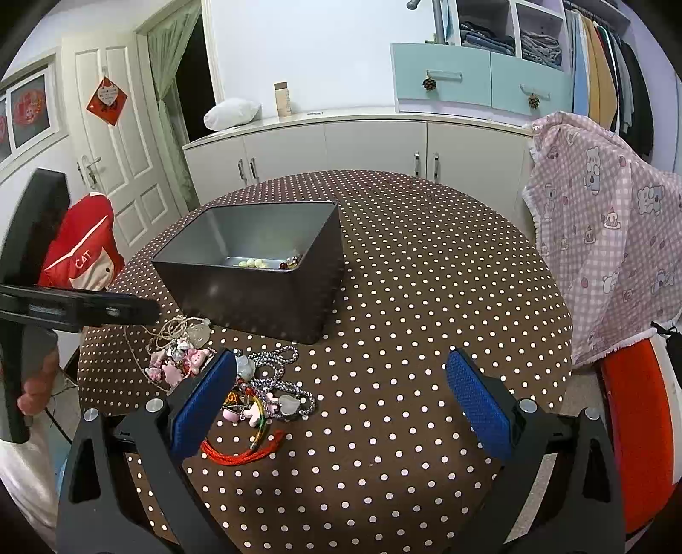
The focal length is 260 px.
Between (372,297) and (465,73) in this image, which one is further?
(465,73)

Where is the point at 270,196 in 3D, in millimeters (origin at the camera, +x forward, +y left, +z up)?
(416, 116, 136)

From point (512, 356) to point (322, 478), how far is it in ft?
0.488

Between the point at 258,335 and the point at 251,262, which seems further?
the point at 251,262

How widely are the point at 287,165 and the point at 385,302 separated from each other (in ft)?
3.173

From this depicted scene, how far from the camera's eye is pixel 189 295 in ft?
0.631

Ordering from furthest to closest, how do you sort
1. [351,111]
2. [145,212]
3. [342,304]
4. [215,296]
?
[145,212], [351,111], [342,304], [215,296]

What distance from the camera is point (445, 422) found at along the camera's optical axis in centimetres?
13.1

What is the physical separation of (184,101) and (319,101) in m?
1.552

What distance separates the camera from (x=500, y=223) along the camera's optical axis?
285mm

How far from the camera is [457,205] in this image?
33.0 cm

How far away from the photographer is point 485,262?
23.2cm

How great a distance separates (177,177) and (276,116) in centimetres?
127.5

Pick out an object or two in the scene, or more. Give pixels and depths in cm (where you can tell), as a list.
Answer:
- silver bead chain (268, 384)
- red cord bracelet (244, 456)
- grey metal box (252, 294): 16.6 cm

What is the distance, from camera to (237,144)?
0.987 metres

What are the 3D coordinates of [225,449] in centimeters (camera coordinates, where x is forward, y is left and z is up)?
(12.8, 7.2, -10.7)

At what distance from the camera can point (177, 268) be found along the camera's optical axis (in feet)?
0.562

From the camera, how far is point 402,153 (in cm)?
85.7
